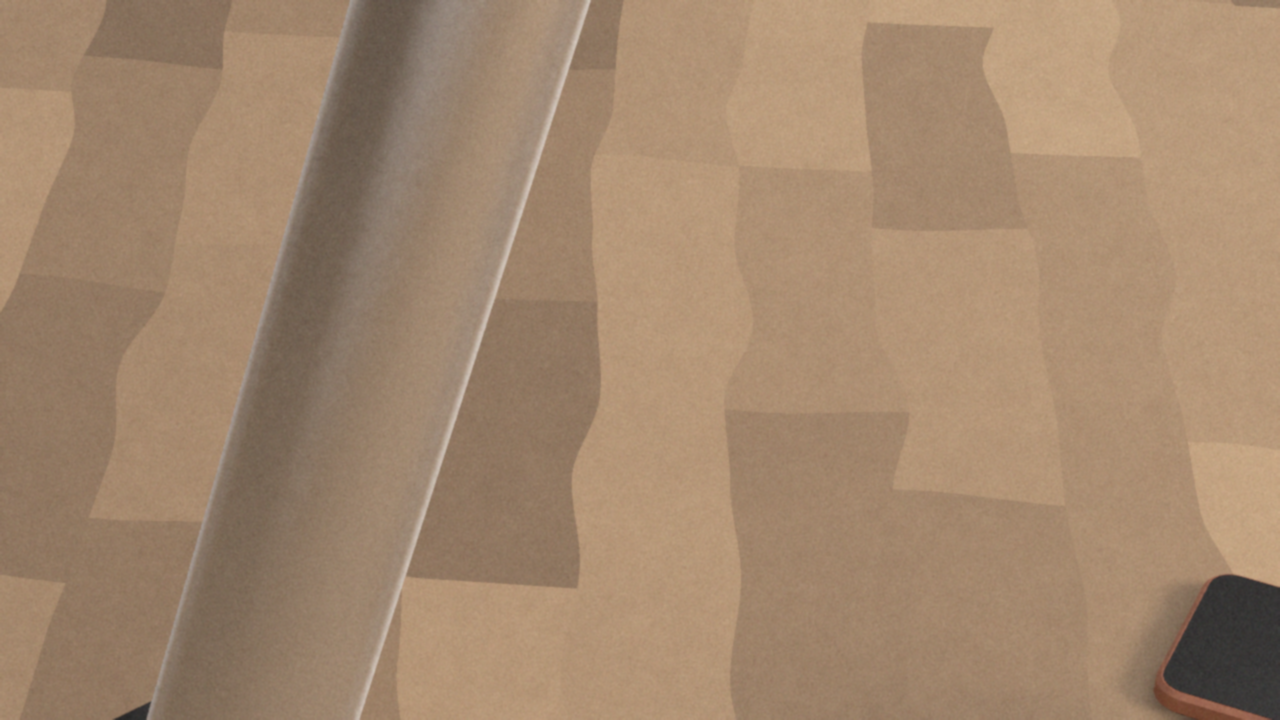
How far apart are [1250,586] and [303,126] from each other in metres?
0.45

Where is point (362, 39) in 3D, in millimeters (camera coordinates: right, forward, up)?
(-55, 652, 63)

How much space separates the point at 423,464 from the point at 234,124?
2.118 ft

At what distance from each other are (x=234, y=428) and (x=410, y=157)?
85mm

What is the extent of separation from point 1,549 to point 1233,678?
1.299 feet

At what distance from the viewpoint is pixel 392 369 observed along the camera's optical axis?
0.68 m

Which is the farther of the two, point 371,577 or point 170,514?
point 170,514

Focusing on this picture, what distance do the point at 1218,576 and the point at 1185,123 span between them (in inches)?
13.02

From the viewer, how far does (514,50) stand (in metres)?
0.64

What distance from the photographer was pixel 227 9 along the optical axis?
4.617ft

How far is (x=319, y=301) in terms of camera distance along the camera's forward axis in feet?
2.21

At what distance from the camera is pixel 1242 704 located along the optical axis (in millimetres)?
1024

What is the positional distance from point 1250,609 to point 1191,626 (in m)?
0.02

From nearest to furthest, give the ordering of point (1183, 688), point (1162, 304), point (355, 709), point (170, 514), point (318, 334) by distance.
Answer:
point (318, 334) → point (355, 709) → point (1183, 688) → point (170, 514) → point (1162, 304)

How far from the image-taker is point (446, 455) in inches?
44.57

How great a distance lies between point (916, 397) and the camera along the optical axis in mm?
1177

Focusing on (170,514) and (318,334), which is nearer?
(318,334)

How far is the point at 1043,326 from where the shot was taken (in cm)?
122.3

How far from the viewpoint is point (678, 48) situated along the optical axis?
1.40m

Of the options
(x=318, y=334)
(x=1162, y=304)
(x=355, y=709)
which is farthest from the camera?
(x=1162, y=304)

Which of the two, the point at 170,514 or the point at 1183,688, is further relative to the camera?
the point at 170,514

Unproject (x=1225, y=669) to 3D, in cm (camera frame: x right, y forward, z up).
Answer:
(18.3, 103.8, -9.7)

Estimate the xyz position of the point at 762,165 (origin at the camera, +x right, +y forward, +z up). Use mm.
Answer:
(49, 1315, 77)
